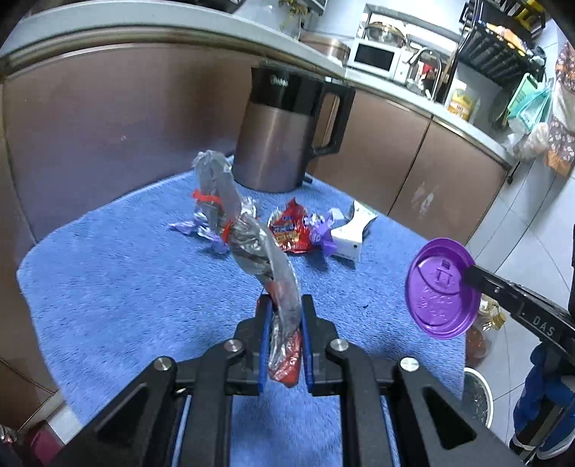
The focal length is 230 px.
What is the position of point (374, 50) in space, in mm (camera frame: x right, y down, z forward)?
(580, -1226, 1095)

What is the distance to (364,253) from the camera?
0.360 meters

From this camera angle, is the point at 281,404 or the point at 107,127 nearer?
the point at 281,404

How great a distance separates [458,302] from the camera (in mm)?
163

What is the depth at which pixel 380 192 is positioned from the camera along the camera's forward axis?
1066 mm

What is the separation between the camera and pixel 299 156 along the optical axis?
426 millimetres

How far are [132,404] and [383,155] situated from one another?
1.138m

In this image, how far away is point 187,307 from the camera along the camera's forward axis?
21.7 cm

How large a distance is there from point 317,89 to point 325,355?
409 millimetres

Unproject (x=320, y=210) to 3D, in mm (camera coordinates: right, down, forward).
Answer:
(63, -44, 434)

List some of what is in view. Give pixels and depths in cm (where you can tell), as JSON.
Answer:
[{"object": "blue towel", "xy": [120, 280], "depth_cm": 21.3}, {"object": "long crumpled clear-and-red plastic wrapper", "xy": [248, 243]}, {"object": "black handle", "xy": [343, 119], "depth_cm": 39.3}, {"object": "red snack packet", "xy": [291, 231], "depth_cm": 31.0}]

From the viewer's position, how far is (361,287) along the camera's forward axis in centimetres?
29.8

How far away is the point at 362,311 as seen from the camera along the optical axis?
0.265m

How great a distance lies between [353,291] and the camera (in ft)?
0.948

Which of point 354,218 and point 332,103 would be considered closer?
point 354,218

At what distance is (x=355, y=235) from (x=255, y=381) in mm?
276

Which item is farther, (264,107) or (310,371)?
(264,107)

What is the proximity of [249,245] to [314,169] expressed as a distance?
3.687ft
